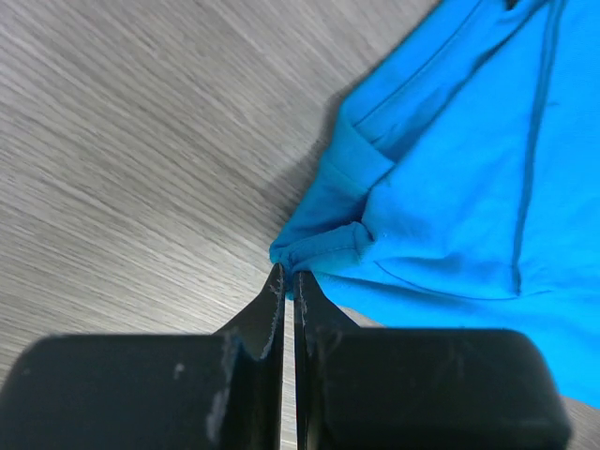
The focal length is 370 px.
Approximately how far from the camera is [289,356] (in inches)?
3.09

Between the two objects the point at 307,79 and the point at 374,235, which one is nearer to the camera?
the point at 307,79

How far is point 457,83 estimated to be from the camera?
152 mm

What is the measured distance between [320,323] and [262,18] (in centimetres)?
10.2

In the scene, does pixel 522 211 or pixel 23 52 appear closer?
pixel 23 52

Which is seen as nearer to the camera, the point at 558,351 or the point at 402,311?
the point at 402,311

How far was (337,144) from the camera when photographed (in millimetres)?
148

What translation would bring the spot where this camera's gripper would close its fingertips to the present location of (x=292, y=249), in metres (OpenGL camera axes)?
(0.000, 0.008, -0.012)

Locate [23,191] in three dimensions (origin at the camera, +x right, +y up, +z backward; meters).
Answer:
(-0.100, 0.013, -0.132)

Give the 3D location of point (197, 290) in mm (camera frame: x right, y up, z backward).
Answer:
(-48, -29, -171)

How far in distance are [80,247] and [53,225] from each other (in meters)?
0.013

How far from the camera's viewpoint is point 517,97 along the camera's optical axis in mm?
161

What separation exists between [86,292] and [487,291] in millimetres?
200

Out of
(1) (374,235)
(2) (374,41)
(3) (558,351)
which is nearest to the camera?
(2) (374,41)

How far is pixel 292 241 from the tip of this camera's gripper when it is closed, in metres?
0.019

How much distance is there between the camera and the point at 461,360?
33 mm

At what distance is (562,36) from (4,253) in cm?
23.9

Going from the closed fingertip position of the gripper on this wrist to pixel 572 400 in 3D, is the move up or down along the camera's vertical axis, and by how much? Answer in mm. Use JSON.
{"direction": "down", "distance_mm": 136}

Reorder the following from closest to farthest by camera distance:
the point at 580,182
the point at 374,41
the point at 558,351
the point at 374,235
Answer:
the point at 374,41, the point at 374,235, the point at 580,182, the point at 558,351

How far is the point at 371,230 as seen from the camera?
6.33 inches

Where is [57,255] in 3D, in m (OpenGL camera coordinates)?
(-0.098, -0.011, -0.146)

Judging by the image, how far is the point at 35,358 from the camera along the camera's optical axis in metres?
0.032

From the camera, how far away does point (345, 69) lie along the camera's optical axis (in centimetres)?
13.8

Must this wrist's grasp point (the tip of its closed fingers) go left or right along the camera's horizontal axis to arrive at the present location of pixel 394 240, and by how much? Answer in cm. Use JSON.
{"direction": "right", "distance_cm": 4.6}

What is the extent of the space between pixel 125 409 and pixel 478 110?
0.560ft

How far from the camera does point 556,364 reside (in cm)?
26.0
